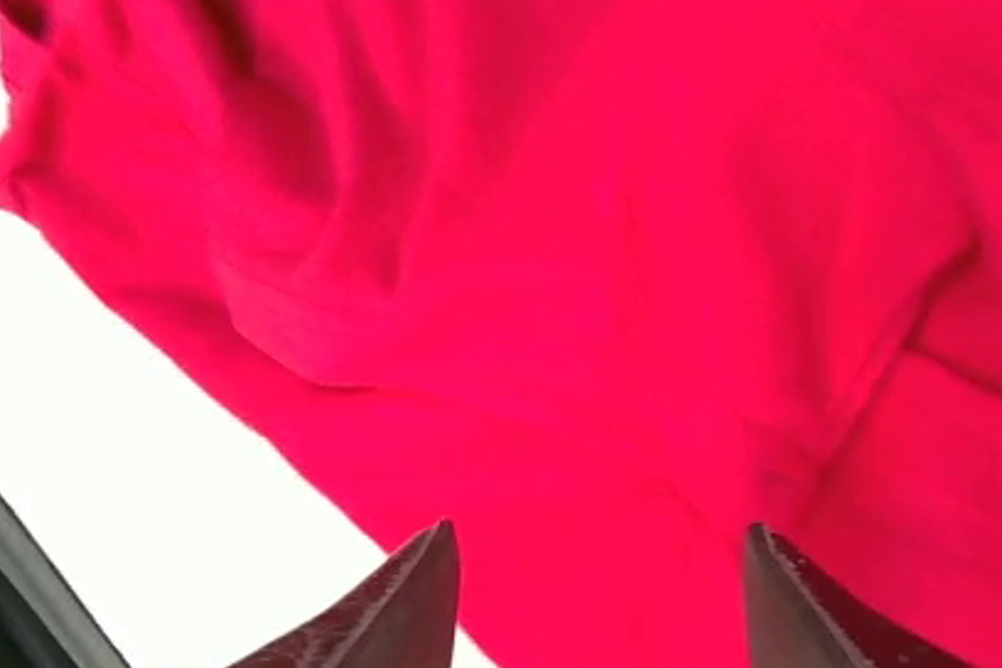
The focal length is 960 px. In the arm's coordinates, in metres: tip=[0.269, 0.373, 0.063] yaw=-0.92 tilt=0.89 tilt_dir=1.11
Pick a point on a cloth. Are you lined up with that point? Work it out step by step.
Cloth: pixel (904, 197)
Spot straight below the gripper: (718, 501)
Offset right in the picture ≈ 0.036 m
Offset up in the picture ≈ 0.057 m
Picture right, in the arm's axes = (cos(yaw), sin(yaw)) = (cos(-0.92), sin(-0.92)) = (0.606, -0.796)
Picture up, in the arm's axes = (-sin(yaw), cos(yaw)) = (0.796, 0.606)
Move = offset right × picture right + offset up × picture up = 0.036 × (0.606, -0.796) + 0.057 × (0.796, 0.606) = (0.067, 0.006) m
Goal = tip + move = (0.269, 0.373) + (0.067, 0.006) = (0.336, 0.379) m
Distance to move = √(0.067² + 0.006²) = 0.067 m
Lined up (within 0.02 m)? 0.067 ≥ 0.02, so no
